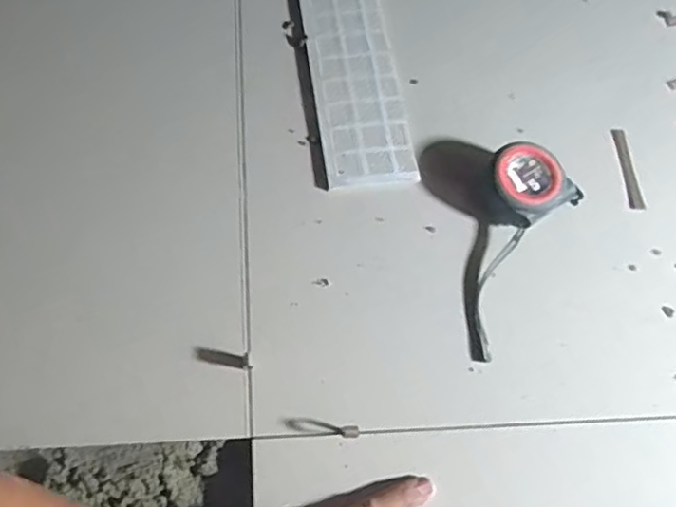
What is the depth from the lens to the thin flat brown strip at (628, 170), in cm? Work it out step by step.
Edges: (615, 129), (638, 210)
Physical span parallel to the image plane ≈ 7.1 cm
Span in pixels = sqrt((638 - 615)^2 + (210 - 129)^2) = 84 px
Focal length ≈ 600 px
Depth = focal length * physical span / span in pixels = 600 * 7.1 / 84 = 50.7 cm
